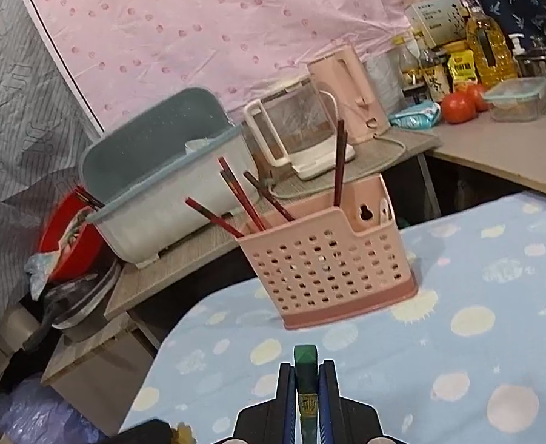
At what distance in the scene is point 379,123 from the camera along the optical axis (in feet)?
2.990

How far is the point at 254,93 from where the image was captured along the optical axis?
1.018 m

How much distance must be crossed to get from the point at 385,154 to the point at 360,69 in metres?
0.226

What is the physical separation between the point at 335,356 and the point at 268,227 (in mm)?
187

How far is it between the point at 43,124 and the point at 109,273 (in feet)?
1.592

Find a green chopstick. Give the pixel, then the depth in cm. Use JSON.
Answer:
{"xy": [306, 385], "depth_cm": 11.1}

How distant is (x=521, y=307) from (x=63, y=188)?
1.168 meters

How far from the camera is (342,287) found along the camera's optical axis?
0.442 meters

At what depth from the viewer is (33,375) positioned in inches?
37.45

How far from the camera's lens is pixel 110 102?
37.33 inches

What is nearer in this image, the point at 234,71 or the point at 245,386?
the point at 245,386

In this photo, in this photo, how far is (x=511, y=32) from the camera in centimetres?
95.3

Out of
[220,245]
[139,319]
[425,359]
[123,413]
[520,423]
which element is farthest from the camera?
[123,413]

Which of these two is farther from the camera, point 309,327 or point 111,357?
point 111,357

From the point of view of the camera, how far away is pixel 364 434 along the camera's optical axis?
0.076 meters

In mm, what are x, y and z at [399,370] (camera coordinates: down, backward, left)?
(146, -338, -125)

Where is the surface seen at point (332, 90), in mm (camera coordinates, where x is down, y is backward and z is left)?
(-326, -875, -139)

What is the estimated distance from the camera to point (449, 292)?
1.317 feet
